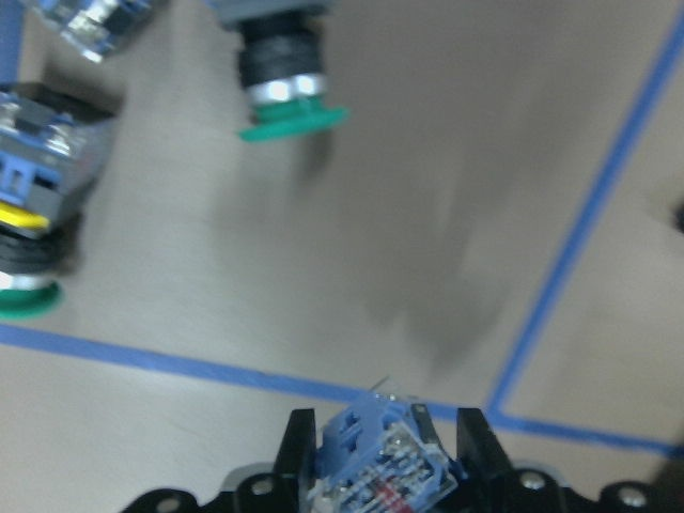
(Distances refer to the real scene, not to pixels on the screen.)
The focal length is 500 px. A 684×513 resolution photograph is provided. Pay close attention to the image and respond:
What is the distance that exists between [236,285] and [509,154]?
125mm

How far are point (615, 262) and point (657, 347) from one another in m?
0.058

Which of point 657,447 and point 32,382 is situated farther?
point 657,447

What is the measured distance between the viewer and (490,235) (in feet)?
0.701

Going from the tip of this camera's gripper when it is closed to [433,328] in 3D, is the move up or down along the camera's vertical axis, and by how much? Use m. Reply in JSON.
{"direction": "up", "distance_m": 0.025}

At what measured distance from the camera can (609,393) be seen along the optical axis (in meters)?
0.254

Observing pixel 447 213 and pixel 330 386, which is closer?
pixel 447 213

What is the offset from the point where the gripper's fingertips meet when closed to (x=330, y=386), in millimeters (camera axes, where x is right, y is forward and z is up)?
(-19, 72, -2)

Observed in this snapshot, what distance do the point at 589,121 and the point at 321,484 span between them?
17.2 cm

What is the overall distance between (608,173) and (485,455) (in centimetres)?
14.7

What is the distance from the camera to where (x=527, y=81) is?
0.191 metres

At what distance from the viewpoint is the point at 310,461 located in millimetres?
127

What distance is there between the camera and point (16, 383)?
21.4 centimetres

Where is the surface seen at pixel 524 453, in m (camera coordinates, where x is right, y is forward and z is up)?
(0.095, 0.263, -0.103)

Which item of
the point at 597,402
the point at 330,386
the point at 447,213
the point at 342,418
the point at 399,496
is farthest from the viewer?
the point at 597,402

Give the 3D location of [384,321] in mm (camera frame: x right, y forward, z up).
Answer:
(18, 222, -28)

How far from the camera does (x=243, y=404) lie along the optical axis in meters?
0.230

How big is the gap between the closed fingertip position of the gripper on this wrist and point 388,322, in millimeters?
69

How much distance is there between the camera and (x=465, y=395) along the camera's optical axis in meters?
0.244

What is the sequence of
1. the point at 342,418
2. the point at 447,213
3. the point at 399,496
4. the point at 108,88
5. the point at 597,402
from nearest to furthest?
the point at 399,496 → the point at 342,418 → the point at 108,88 → the point at 447,213 → the point at 597,402

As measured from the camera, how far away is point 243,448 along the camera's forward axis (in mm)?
239

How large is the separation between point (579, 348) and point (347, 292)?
0.120m

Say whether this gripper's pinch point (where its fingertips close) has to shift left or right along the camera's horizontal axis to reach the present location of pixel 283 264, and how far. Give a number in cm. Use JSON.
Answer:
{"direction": "left", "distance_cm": 3.8}

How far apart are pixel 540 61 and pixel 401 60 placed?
2.15 inches

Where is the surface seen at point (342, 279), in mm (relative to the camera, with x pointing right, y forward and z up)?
(-1, 212, -9)

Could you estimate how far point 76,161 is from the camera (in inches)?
6.58
